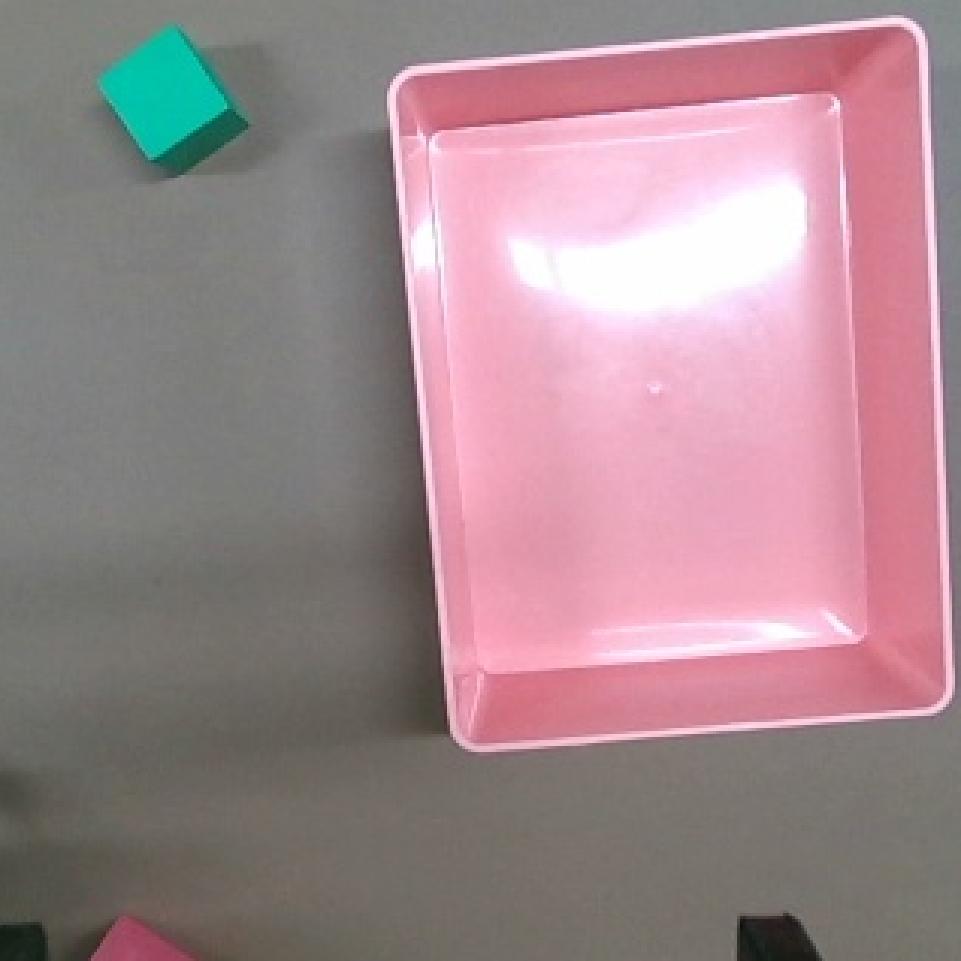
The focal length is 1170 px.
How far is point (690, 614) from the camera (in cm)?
65.3
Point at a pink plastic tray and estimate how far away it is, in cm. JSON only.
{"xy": [669, 246], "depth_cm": 62.5}
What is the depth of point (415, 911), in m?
0.685
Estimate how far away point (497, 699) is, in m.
0.625
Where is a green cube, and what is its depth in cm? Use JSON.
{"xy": [167, 95], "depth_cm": 57.9}
